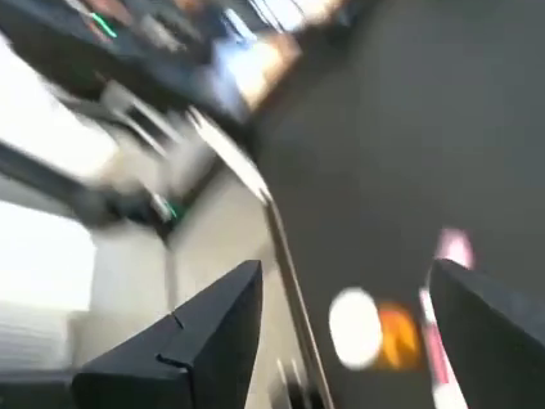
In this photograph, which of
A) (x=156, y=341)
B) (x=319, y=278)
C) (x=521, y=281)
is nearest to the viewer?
(x=156, y=341)

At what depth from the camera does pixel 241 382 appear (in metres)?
0.087

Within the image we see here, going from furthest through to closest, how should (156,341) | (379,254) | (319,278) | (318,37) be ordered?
(318,37) → (319,278) → (379,254) → (156,341)

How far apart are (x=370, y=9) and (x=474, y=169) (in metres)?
0.314

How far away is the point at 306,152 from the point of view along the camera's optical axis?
584mm

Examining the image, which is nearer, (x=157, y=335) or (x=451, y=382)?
(x=157, y=335)

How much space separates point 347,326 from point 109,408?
31.0 centimetres

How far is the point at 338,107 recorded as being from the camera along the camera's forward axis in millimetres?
558

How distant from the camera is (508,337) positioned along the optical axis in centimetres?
6.8

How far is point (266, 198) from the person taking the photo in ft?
2.046

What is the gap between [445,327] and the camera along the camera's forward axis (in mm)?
93

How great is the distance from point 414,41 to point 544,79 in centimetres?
18.1

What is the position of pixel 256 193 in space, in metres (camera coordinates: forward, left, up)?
(0.639, 0.022, 0.016)

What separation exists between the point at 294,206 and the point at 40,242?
2.121m

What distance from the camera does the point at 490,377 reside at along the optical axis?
74 mm

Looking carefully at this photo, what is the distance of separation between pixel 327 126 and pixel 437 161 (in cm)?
20.0

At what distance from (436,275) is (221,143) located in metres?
0.561

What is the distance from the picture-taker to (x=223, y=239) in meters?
0.690

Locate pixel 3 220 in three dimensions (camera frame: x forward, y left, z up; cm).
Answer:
(222.1, 133.2, -8.1)

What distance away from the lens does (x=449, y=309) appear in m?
0.091

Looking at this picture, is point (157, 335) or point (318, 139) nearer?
point (157, 335)

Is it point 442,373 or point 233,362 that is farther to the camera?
point 442,373

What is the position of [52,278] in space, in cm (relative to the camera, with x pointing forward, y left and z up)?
(227.4, 112.9, -38.2)
